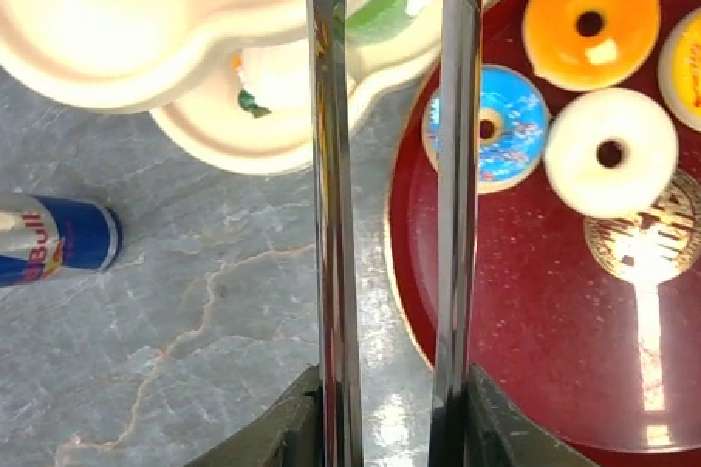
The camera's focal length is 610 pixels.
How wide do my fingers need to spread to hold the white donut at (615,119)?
68 millimeters
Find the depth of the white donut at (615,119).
320 millimeters
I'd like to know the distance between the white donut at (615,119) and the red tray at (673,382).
159 millimeters
